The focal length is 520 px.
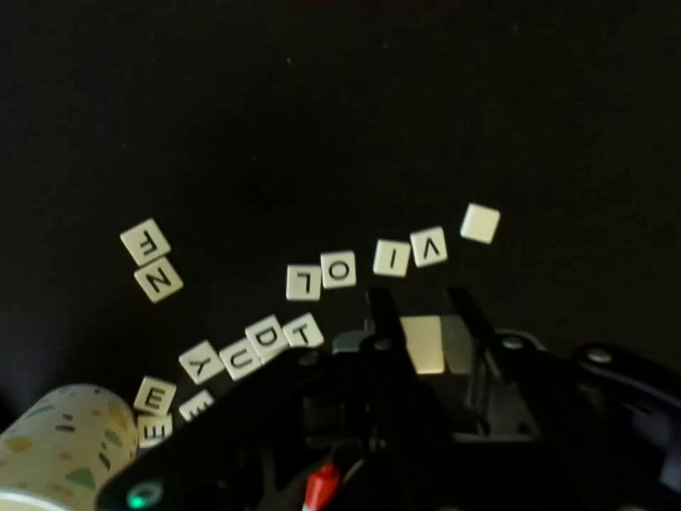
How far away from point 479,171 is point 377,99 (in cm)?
7.2

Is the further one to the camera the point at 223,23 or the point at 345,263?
the point at 345,263

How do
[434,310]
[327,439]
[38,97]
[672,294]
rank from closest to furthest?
[327,439] < [38,97] < [434,310] < [672,294]

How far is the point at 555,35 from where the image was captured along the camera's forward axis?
28.8 centimetres

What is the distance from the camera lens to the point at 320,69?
0.27 metres

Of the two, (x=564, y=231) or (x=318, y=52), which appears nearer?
(x=318, y=52)

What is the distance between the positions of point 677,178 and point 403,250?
0.580 feet

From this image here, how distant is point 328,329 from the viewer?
302 mm

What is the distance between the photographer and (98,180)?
0.26m

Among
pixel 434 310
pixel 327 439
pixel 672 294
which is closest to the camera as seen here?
pixel 327 439

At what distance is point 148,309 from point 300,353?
185 millimetres

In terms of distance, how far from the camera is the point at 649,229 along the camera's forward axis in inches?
12.91

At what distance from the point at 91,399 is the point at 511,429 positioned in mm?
230

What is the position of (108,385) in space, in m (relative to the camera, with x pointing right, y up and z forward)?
(-0.129, -0.072, 0.284)

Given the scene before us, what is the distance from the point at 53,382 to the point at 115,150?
131 millimetres

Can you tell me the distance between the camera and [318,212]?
0.933ft

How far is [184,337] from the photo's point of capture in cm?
28.6

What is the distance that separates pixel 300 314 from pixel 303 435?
17.7cm

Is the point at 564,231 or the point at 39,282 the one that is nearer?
the point at 39,282

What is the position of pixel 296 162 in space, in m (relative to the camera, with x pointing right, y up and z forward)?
(-0.023, 0.049, 0.276)

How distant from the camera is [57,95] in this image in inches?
9.72

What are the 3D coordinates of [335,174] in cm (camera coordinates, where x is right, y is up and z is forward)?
(-0.3, 4.4, 28.2)

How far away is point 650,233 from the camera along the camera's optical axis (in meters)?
0.33
